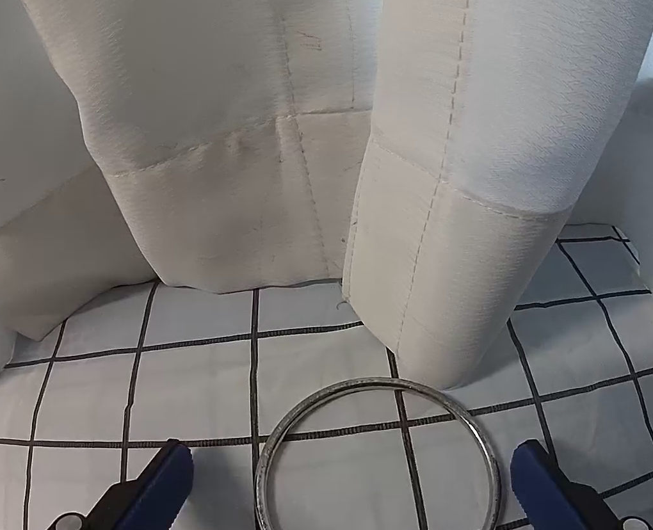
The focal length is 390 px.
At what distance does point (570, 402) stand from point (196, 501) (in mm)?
129

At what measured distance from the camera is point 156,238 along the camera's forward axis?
129 millimetres

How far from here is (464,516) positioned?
92mm

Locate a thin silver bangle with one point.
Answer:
[264, 500]

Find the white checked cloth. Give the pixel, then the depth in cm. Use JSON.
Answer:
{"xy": [30, 391], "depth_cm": 12.8}

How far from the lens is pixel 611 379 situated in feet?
0.38

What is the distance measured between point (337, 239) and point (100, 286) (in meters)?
0.10

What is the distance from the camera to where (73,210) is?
0.381 ft

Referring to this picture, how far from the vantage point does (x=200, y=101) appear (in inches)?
3.70

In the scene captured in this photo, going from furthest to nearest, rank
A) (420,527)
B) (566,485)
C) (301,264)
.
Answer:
1. (301,264)
2. (420,527)
3. (566,485)

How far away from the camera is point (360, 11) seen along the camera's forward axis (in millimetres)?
83

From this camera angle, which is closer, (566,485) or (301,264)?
(566,485)

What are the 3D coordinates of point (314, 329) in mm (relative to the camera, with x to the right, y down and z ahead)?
(-5, 23, 141)

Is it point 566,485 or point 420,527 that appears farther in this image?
point 420,527

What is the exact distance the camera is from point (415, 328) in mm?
110

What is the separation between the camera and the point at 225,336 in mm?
141

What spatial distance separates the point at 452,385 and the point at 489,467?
0.098 feet

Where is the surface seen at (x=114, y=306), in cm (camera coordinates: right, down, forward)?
(-9.3, 1.5, 15.5)

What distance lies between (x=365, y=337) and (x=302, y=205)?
51mm
